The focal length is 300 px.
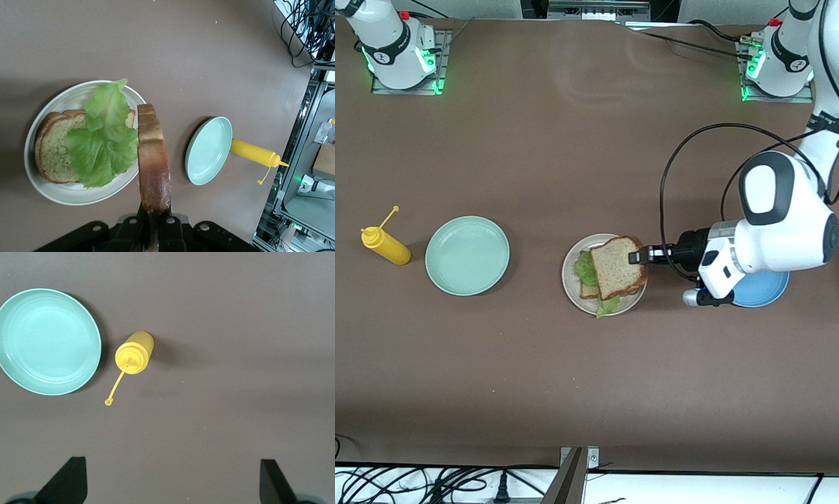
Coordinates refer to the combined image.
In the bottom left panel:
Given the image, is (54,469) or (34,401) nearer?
(34,401)

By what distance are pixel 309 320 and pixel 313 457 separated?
293 millimetres

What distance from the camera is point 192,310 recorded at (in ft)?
1.776

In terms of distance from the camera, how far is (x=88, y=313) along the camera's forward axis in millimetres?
534

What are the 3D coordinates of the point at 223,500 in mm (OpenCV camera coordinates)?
(125, 269, 661)

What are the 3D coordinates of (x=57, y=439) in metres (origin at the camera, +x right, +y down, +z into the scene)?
(-0.226, 0.127, 0.646)

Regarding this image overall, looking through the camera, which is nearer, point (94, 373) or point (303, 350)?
point (303, 350)

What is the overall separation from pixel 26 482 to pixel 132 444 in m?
0.251

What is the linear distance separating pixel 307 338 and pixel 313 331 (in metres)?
0.017

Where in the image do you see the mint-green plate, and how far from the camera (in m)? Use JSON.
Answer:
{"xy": [45, 341], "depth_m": 0.578}

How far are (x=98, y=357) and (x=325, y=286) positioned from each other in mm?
440

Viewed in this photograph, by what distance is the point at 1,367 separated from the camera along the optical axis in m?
0.607

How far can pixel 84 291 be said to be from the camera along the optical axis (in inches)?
21.59

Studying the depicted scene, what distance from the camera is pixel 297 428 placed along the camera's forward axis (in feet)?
1.955

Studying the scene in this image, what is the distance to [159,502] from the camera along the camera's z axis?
2.215 ft

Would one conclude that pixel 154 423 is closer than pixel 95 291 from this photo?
No

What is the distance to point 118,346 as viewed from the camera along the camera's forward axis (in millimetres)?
575

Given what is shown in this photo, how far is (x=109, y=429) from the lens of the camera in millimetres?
630
